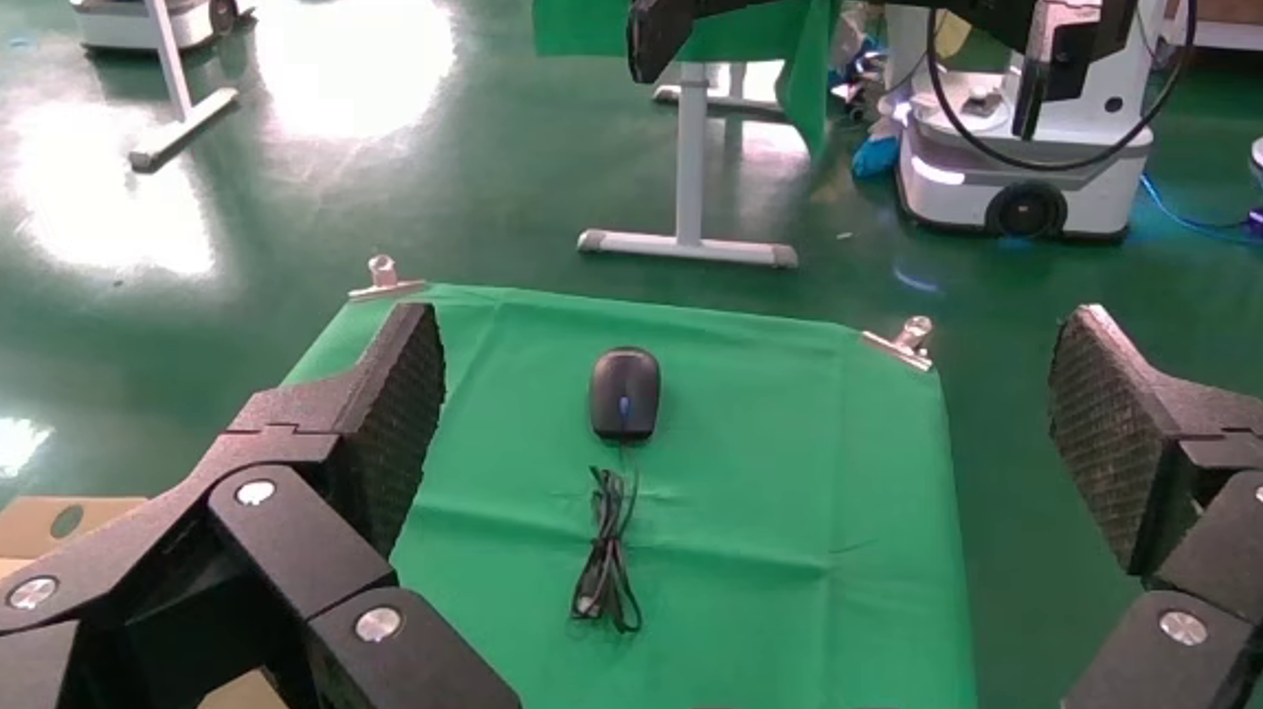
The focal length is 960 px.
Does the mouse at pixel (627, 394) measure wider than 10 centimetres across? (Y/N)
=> N
